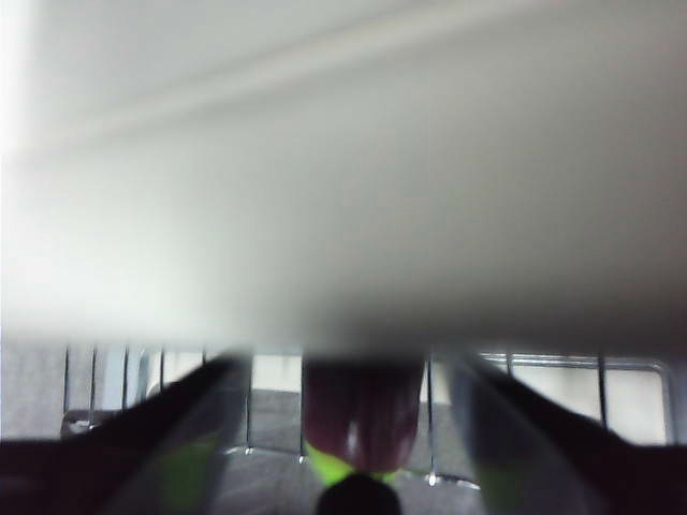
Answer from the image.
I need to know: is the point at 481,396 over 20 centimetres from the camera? no
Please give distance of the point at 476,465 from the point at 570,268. about 5.3 centimetres
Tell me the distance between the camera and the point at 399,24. about 14.8 centimetres
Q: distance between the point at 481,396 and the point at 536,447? about 2.2 centimetres
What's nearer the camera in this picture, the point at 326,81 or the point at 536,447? the point at 536,447
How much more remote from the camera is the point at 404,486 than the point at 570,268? about 10.0 centimetres
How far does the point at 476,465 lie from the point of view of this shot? about 11.1 centimetres
